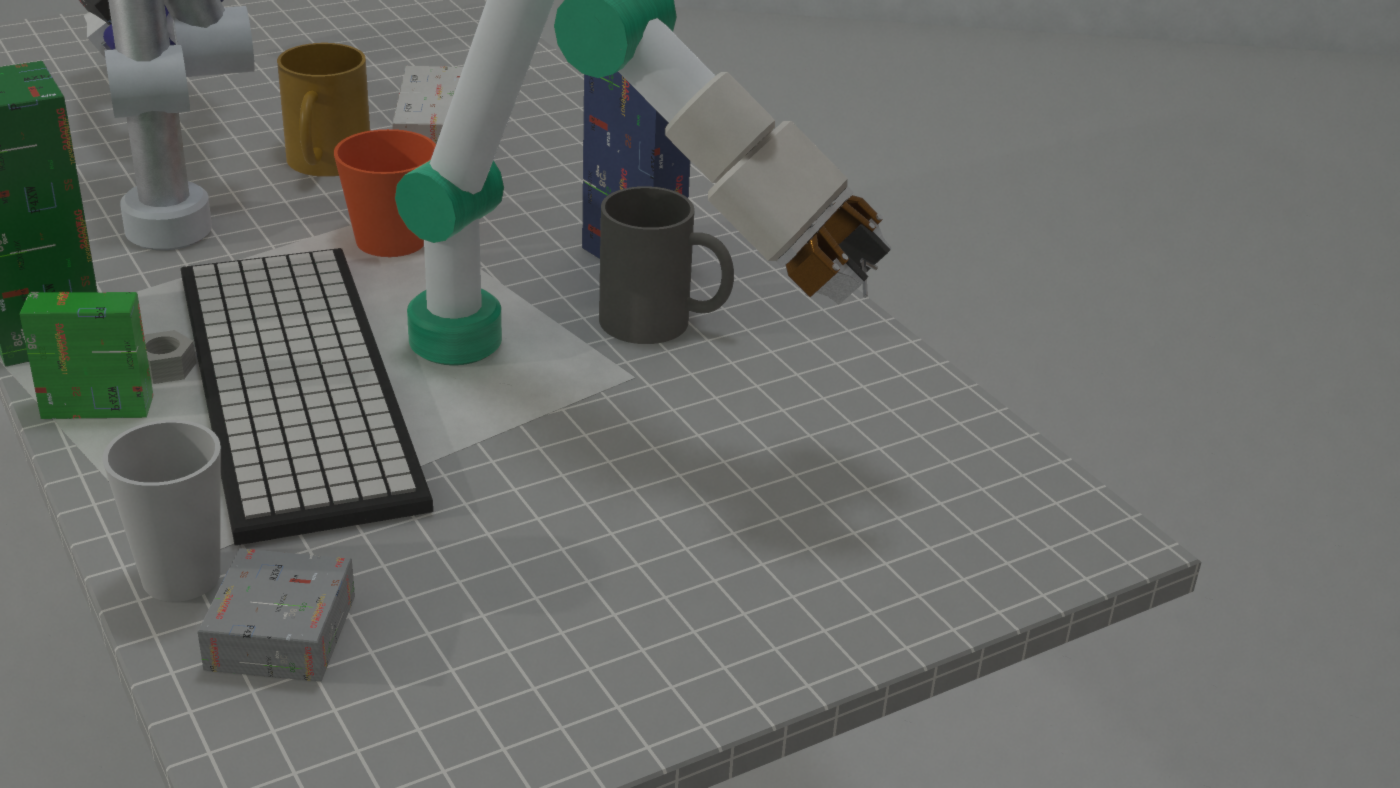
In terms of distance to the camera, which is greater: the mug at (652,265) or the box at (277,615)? The mug.
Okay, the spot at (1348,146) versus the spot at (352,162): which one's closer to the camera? The spot at (352,162).
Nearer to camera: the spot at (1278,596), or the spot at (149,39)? The spot at (149,39).
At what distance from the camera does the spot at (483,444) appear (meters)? 1.20 meters.
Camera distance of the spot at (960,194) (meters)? 3.13 meters.
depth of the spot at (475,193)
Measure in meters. 1.22 meters.
